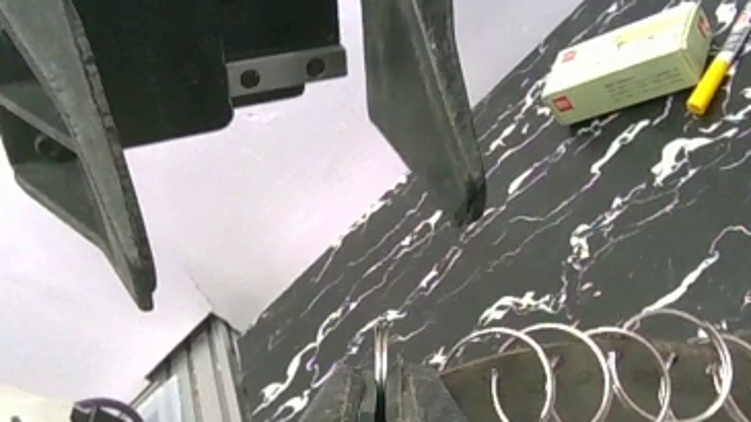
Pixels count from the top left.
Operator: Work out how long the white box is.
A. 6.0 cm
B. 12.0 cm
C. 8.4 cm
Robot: B. 12.0 cm
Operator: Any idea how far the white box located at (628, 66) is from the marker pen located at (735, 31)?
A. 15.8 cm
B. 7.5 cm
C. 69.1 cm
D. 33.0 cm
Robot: B. 7.5 cm
